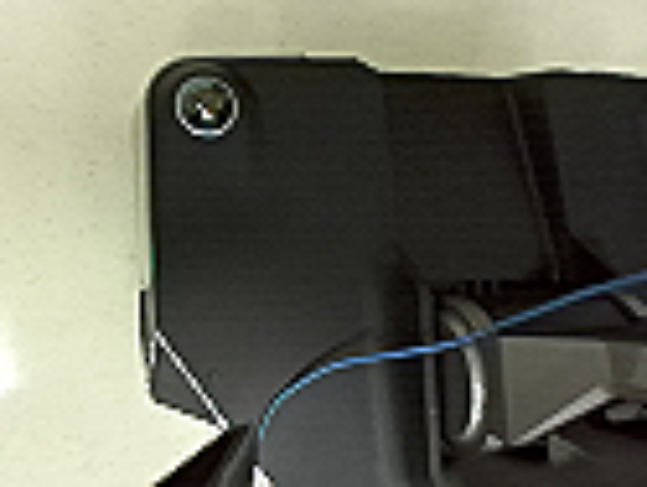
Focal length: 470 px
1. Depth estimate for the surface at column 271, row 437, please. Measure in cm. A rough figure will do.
It's 38 centimetres away.
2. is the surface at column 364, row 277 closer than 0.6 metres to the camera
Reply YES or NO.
YES.
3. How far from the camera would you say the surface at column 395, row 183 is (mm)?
It's 484 millimetres away.
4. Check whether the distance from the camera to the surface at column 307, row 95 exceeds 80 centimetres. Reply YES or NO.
NO.
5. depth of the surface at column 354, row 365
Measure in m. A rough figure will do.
Its depth is about 0.40 metres.
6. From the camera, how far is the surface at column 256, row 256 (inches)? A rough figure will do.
Roughly 16 inches from the viewpoint.
